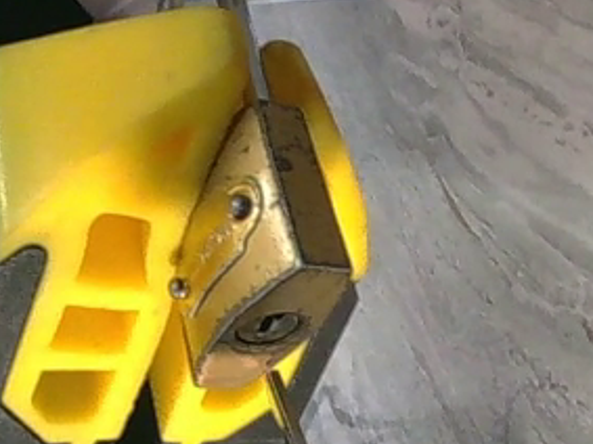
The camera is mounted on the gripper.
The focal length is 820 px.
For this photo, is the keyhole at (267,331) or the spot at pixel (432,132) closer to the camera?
the keyhole at (267,331)
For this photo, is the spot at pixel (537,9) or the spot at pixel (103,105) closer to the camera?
the spot at pixel (103,105)
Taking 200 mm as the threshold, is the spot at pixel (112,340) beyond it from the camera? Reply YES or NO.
NO
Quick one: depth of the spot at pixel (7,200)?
approx. 96 mm
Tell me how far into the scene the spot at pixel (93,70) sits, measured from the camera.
approx. 101 mm
